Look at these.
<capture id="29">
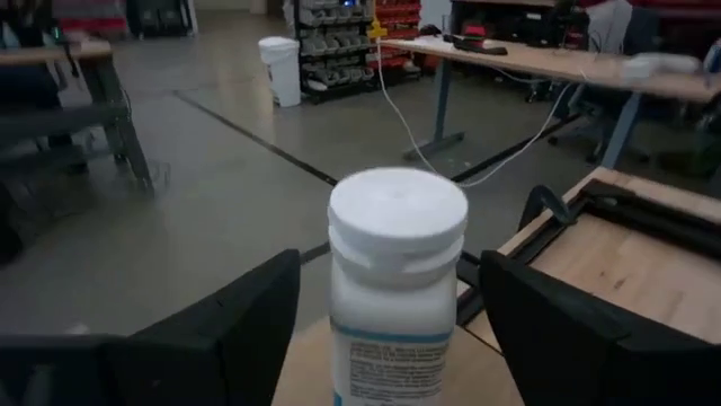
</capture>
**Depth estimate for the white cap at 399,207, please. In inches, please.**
3.7 inches

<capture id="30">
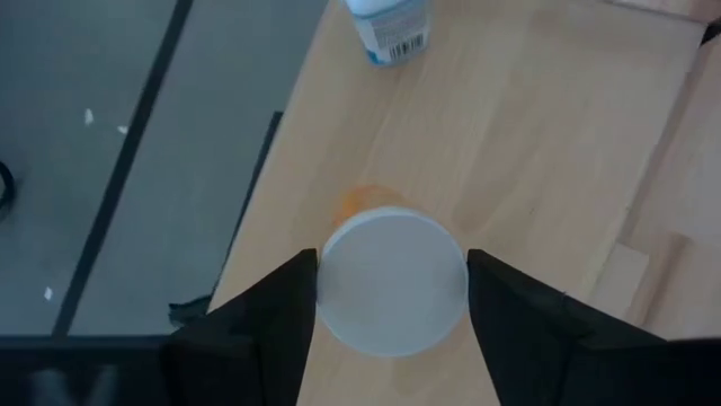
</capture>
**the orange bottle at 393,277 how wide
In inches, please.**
1.8 inches

